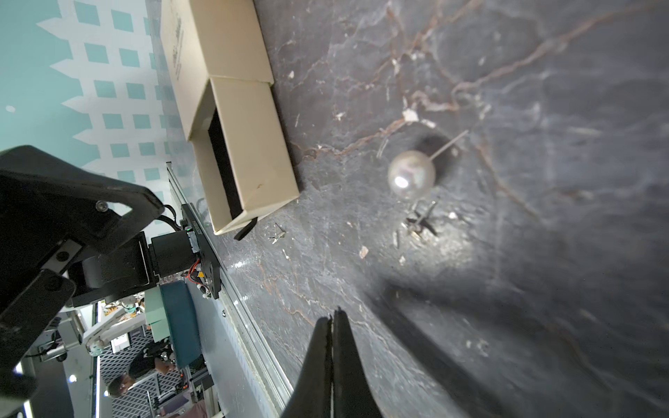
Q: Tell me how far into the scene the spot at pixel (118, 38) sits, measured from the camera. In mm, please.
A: Approx. 472 mm
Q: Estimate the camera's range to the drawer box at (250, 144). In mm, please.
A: Approx. 117 mm
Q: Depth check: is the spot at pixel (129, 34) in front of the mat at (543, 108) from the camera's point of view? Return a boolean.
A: False
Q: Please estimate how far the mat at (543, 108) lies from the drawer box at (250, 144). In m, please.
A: Approx. 0.108 m
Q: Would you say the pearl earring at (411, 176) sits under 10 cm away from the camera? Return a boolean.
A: True
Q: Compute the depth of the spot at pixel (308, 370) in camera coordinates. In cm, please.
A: Approx. 6.7 cm
